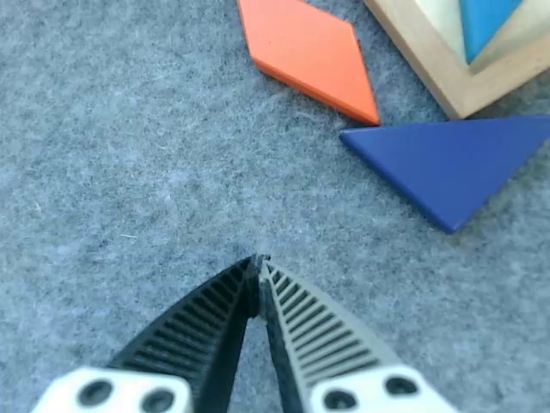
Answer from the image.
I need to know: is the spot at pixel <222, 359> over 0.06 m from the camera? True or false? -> true
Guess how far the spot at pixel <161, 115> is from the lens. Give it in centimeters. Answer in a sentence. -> From the viewpoint of this photo, the spot at pixel <161, 115> is 14.7 cm away.
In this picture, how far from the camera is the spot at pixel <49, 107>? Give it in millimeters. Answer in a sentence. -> From the lens, the spot at pixel <49, 107> is about 156 mm away.
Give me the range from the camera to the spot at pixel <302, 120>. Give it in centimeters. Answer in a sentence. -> Relative to the camera, the spot at pixel <302, 120> sits at a depth of 13.8 cm.
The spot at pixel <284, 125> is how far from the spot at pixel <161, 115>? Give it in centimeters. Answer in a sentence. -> The distance from the spot at pixel <161, 115> to the spot at pixel <284, 125> is 4.7 cm.
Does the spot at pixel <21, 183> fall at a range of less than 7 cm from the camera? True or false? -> false
